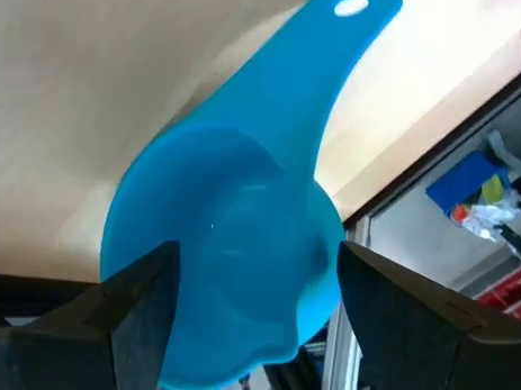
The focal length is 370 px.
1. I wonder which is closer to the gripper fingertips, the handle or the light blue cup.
The light blue cup
